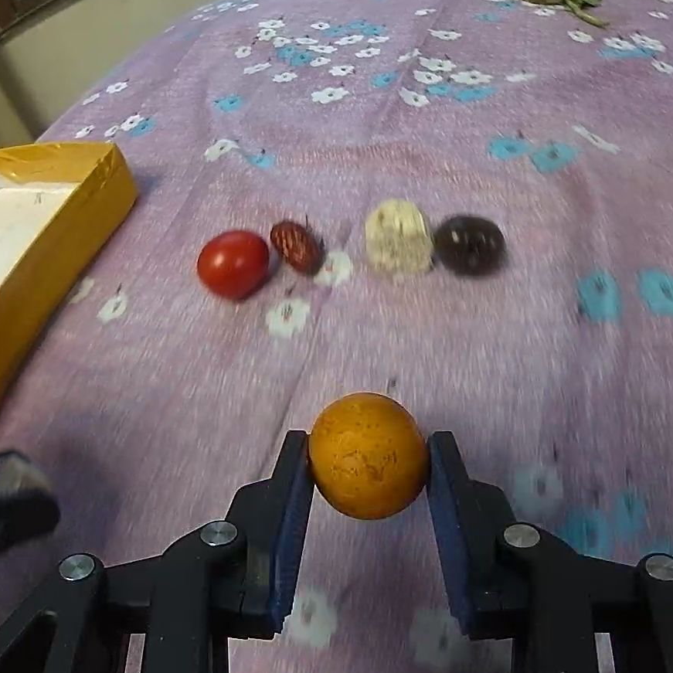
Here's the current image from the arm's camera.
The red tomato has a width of 31 mm.
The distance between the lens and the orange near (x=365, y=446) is 102 mm.
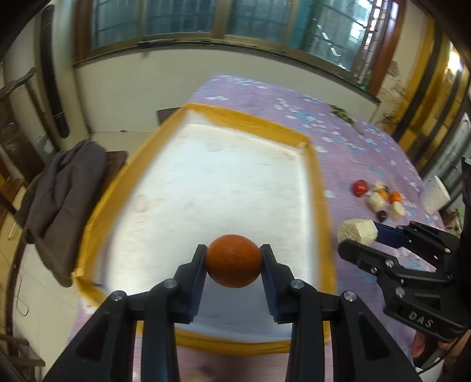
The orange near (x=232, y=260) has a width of 34 mm.
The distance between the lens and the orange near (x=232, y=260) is 101 mm.
